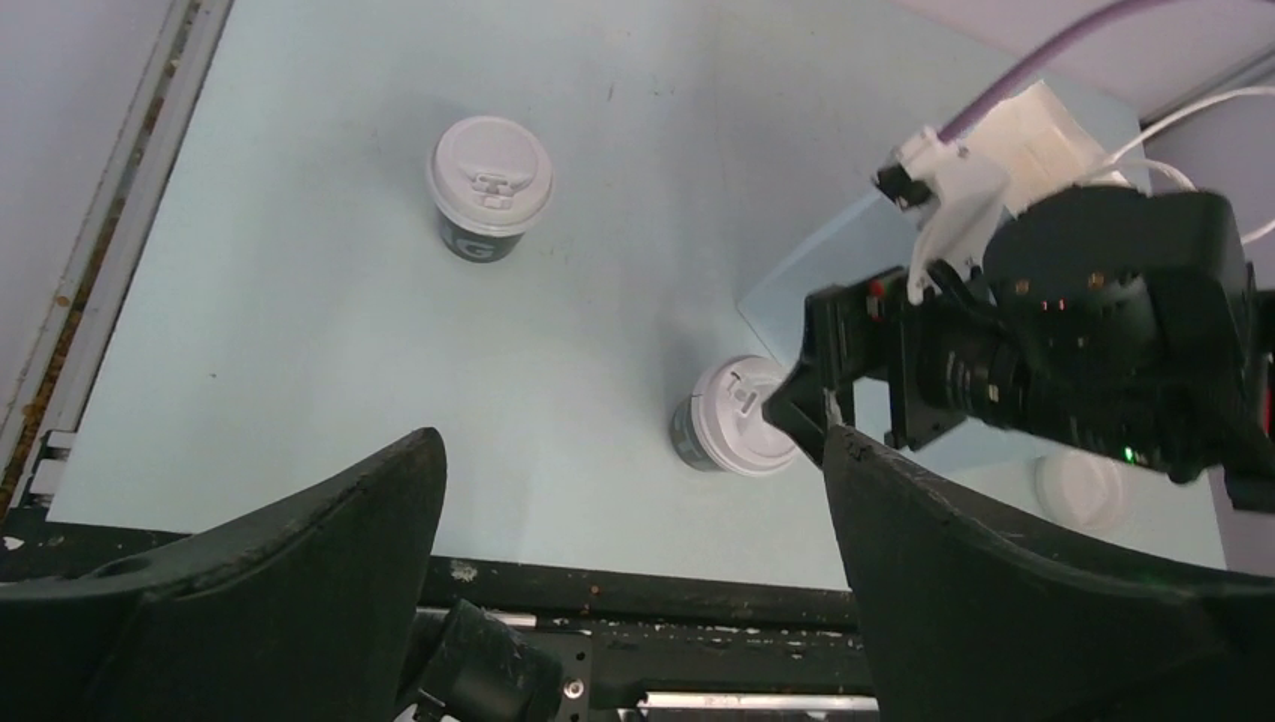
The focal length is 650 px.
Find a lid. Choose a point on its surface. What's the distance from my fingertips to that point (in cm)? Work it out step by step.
Where the fingertips would meet: pixel (634, 440), depth ≈ 14.9 cm
Lid: pixel (1081, 488), depth ≈ 66.1 cm
Forward = object depth − fingertip depth = 66.1 − 14.9 = 51.2 cm
Right of the fingertips ≈ 45.7 cm
Down from the fingertips ≈ 11.1 cm
Total distance = √(forward² + right² + down²) = √(51.2² + 45.7² + 11.1²) = 69.5 cm
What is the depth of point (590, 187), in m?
0.582
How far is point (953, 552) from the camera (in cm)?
8.8
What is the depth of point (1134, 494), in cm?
71.8
